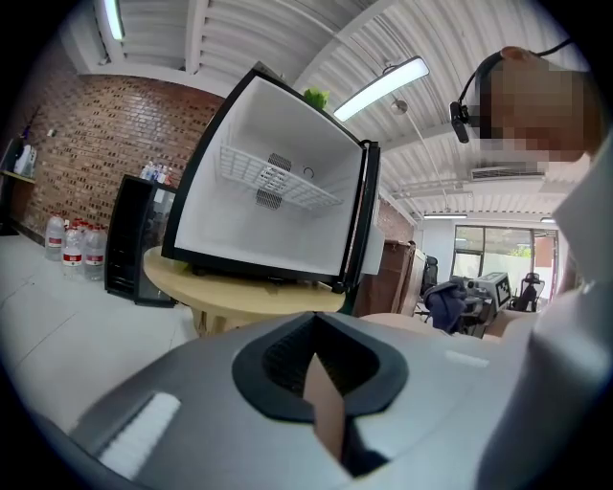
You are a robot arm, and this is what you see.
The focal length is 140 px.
Say how much deeper point x=341, y=169 sits than point x=215, y=166. Report lengths in centimetres.
Roughly 19.2 cm
Check which of point x=367, y=149 and point x=185, y=204 is farther from the camera.
Point x=367, y=149
Less than 50 cm from the camera: is that where point x=196, y=274 is? True or false?
True
Find the distance between point x=329, y=220 and the camera. Report lengths in centimetres.
Roughly 46.6 cm
Between point x=438, y=195 and point x=185, y=204, how far is it (centimetres)?
Roughly 399.2 cm
What's the camera's distance to point x=438, y=195 (centimetres)?
Roughly 253.2 cm
